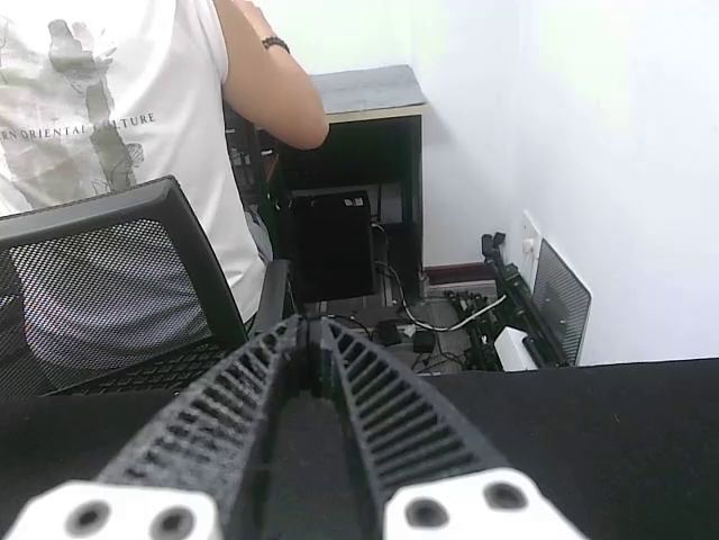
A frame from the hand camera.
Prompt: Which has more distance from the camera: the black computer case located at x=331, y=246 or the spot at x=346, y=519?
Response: The black computer case located at x=331, y=246

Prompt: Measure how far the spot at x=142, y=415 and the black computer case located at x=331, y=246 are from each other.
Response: Approximately 95.0 cm

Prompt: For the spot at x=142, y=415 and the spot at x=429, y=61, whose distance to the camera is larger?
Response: The spot at x=429, y=61

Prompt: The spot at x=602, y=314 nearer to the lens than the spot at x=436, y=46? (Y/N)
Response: Y

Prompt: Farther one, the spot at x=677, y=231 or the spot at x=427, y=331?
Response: The spot at x=427, y=331

